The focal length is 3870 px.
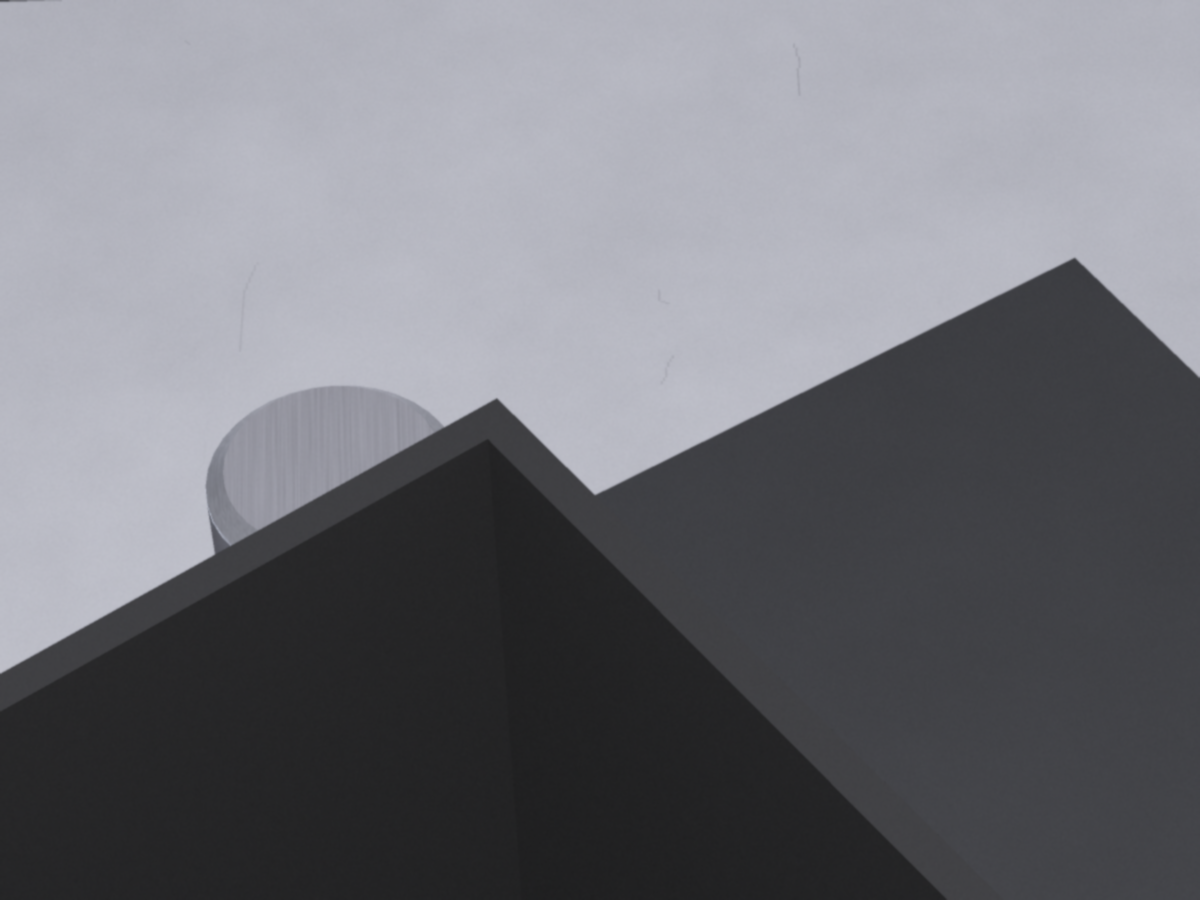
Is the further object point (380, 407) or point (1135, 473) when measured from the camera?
point (1135, 473)

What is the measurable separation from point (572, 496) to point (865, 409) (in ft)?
0.663

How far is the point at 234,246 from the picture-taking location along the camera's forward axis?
103.2 cm

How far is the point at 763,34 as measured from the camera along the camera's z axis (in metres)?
1.082

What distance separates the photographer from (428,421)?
805 millimetres

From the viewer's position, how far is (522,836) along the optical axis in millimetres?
844

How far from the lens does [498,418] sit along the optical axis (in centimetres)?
75.5

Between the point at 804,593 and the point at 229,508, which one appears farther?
the point at 804,593

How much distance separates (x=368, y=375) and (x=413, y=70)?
4.60 inches

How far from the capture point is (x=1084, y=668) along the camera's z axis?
0.874 metres

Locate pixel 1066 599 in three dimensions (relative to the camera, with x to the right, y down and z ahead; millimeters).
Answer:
(107, 34, 888)

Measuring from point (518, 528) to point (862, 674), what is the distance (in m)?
0.142

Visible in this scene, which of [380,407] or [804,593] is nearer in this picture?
[380,407]

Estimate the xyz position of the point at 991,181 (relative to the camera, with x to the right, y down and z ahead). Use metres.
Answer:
(0.105, -0.072, 1.040)

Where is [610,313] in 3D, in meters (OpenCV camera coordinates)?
(0.003, -0.036, 1.011)

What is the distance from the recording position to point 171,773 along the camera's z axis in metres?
0.754

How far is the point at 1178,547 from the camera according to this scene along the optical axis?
89.8cm

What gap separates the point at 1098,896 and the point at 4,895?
0.239m

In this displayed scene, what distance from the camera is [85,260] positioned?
3.378 ft

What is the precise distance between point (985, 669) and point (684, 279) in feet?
0.603

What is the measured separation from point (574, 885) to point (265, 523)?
0.361 feet
